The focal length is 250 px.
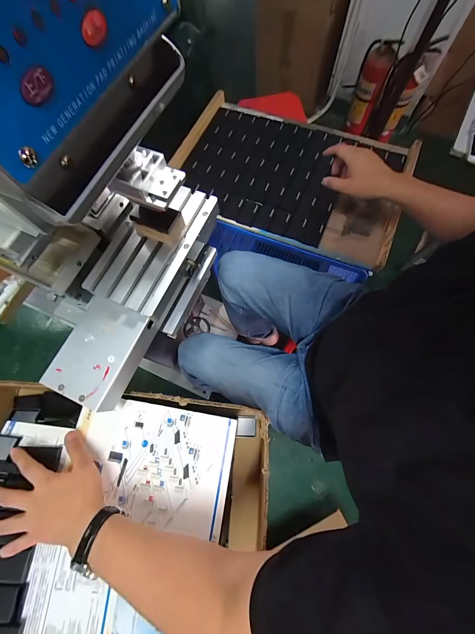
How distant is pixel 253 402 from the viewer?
0.550 meters

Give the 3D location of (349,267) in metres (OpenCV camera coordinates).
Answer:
(0.270, -0.118, 0.601)

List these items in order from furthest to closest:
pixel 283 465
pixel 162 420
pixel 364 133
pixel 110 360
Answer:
pixel 364 133, pixel 283 465, pixel 162 420, pixel 110 360

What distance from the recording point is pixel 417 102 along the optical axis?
1.389m

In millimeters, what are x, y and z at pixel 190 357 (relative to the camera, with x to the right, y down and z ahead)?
(-109, 93, 578)

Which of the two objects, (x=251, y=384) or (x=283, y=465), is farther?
(x=283, y=465)

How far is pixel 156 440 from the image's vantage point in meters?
0.438

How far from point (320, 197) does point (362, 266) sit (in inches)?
8.46

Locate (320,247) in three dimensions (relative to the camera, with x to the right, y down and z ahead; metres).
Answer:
(0.204, -0.170, 0.609)

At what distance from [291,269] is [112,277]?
1.278ft

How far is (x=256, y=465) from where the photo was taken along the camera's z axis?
52.0 cm

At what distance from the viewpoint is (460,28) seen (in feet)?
3.663

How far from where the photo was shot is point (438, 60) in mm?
1191

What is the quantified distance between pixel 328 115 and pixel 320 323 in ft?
5.956

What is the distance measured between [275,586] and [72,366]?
0.363m

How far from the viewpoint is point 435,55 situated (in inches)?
45.98

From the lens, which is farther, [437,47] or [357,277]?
[437,47]

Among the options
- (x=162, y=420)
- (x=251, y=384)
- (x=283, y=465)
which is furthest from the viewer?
(x=283, y=465)

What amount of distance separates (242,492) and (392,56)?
1.861 meters

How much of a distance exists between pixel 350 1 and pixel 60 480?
6.875 ft

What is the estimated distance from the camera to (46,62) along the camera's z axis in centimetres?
12.2

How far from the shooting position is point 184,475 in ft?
1.371

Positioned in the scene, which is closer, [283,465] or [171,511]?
[171,511]
